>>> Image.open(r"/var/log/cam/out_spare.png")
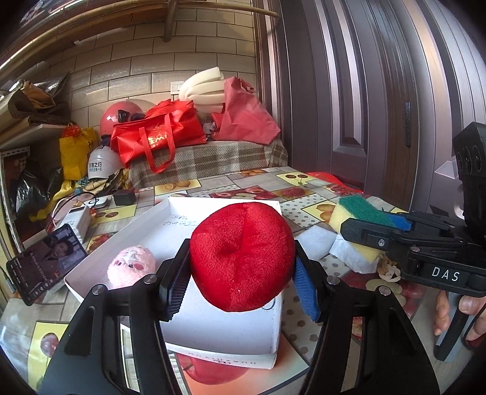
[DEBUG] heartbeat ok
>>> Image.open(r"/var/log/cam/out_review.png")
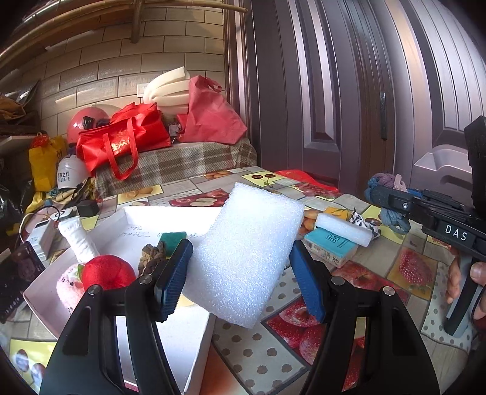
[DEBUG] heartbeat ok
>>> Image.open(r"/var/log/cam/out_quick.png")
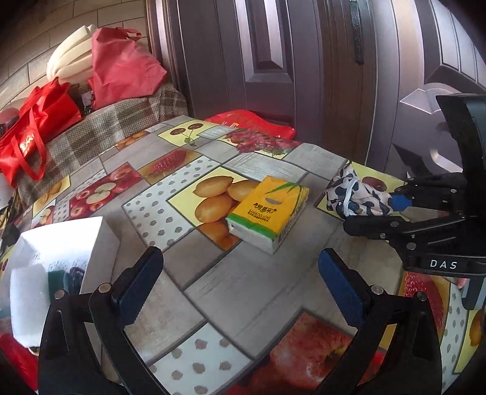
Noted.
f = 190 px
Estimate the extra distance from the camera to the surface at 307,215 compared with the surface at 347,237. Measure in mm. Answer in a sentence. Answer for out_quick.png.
It's 31 mm deeper.
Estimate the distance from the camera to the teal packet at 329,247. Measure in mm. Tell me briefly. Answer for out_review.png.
232 mm or so.
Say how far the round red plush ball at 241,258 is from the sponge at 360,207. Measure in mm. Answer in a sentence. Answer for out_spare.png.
That's roughly 118 mm.
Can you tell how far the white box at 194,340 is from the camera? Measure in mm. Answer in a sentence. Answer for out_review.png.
The camera is 139 mm from the white box at 194,340.
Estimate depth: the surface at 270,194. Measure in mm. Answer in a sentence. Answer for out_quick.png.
I'd estimate 184 mm.
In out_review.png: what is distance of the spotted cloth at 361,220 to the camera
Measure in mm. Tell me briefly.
Approximately 266 mm.
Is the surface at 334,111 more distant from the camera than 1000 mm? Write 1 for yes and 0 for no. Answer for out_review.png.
0
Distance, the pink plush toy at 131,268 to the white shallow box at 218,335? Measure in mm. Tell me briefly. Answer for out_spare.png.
124 mm or so.
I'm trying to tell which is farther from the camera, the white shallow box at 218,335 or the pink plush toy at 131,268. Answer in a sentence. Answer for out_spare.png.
The pink plush toy is the farther one.
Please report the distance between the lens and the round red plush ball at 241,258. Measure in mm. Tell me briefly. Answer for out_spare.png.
92 mm.
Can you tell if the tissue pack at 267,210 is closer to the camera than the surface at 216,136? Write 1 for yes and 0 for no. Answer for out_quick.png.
1
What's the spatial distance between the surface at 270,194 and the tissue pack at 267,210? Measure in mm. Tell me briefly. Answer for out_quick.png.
About 21 mm.
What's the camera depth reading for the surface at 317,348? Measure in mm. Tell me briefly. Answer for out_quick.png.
Depth: 93 mm.
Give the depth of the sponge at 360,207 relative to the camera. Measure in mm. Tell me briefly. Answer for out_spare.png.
140 mm from the camera.
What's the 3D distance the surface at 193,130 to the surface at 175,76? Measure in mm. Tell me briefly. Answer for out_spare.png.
About 507 mm, straight-line.
